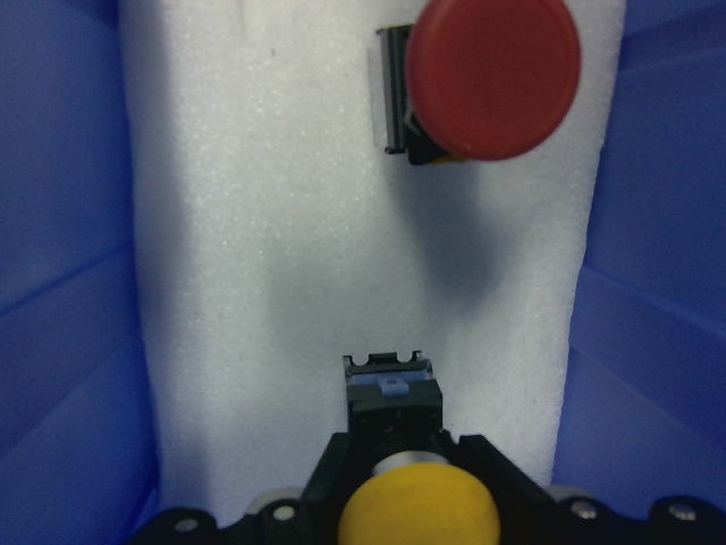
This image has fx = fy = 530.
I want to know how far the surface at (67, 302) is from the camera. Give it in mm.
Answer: The depth is 146 millimeters.
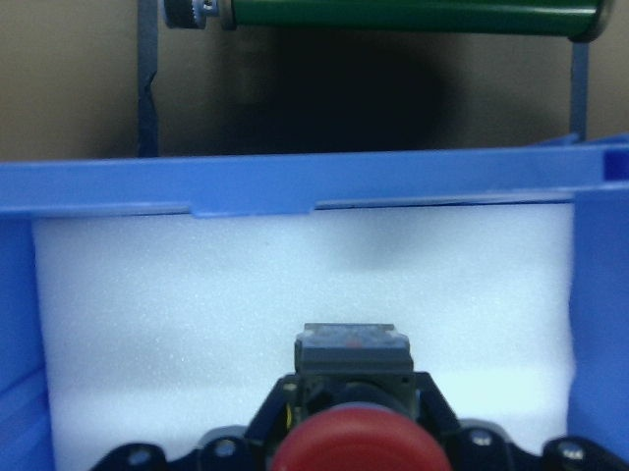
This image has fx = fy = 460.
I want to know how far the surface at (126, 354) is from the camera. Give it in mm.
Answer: The depth is 234 millimeters.
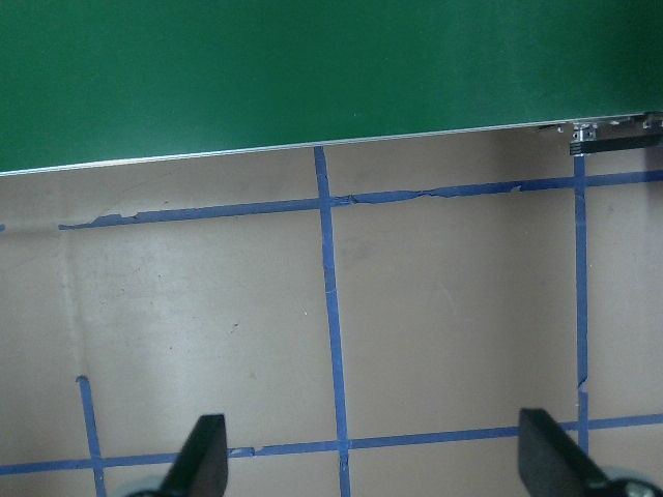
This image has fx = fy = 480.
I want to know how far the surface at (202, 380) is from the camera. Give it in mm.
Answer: The depth is 466 millimeters.
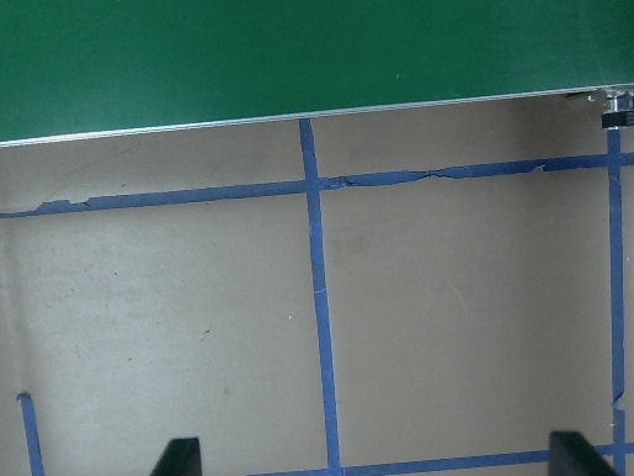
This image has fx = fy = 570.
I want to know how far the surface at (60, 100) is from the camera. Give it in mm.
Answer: The depth is 367 millimeters.
